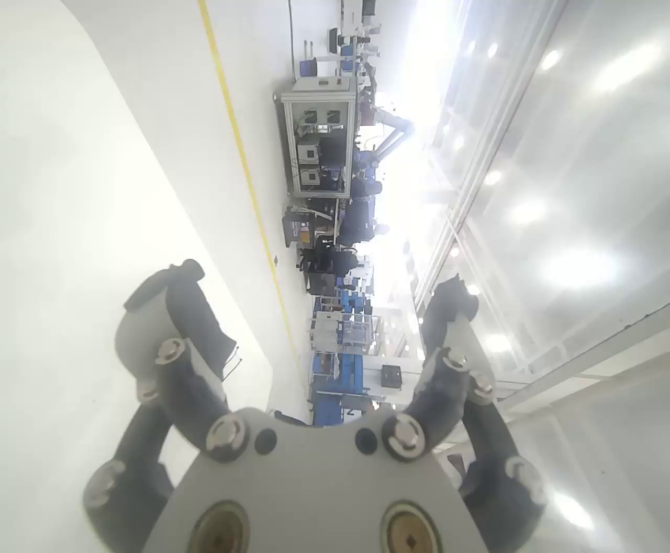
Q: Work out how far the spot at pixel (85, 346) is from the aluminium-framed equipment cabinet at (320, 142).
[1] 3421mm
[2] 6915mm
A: [1]
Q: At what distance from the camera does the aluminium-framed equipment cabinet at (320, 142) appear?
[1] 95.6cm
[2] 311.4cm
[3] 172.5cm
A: [2]
